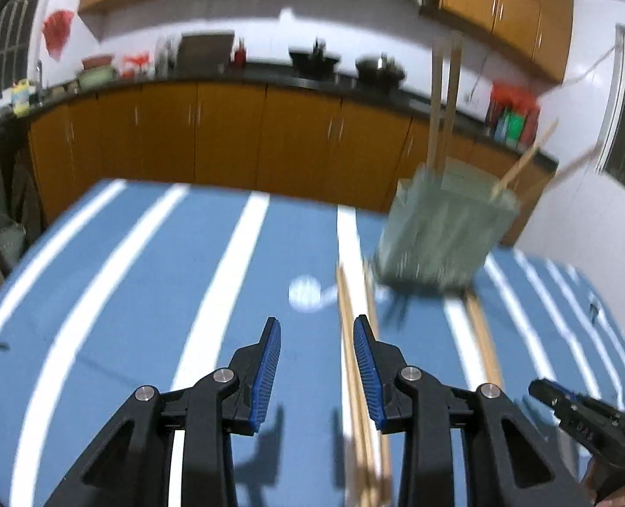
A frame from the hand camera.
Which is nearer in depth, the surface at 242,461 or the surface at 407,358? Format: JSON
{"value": "surface at 242,461"}

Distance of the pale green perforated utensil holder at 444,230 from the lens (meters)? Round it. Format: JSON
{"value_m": 0.25}

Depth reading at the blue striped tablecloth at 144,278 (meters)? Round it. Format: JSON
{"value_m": 0.25}

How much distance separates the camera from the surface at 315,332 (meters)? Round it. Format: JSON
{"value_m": 0.24}

